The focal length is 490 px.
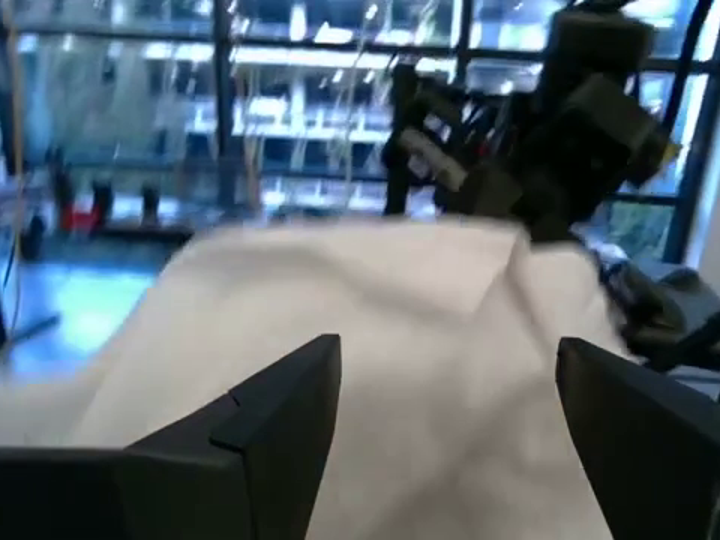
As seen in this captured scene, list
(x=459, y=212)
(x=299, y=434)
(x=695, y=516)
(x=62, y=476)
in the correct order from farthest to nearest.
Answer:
(x=459, y=212)
(x=299, y=434)
(x=695, y=516)
(x=62, y=476)

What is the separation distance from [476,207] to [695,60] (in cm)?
301.1

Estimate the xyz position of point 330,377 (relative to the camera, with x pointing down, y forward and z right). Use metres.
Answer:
(0.022, 0.099, -0.006)

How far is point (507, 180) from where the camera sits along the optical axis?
24.9cm

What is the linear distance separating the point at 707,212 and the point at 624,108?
2.661 m

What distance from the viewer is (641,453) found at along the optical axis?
6.9cm

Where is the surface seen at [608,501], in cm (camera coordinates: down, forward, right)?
(3.9, 7.9, 4.2)

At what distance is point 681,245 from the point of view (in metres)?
2.658

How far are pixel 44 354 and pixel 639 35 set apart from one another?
2971mm

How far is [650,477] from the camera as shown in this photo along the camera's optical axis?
0.067 m

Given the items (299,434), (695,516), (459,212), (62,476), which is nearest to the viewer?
(62,476)

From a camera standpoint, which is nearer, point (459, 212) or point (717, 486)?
point (717, 486)

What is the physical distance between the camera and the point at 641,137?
22.6 cm

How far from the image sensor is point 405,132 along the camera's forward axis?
0.287m

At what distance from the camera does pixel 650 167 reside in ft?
0.774

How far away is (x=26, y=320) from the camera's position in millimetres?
2869

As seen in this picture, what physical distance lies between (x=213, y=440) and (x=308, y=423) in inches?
0.96

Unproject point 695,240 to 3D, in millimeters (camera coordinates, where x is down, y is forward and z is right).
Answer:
(-157, 2473, 1795)

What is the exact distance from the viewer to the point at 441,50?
2871 mm

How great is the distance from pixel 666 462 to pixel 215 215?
246.4cm

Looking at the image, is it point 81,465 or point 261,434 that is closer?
point 81,465

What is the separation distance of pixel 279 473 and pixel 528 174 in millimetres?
220

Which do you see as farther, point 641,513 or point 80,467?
point 641,513
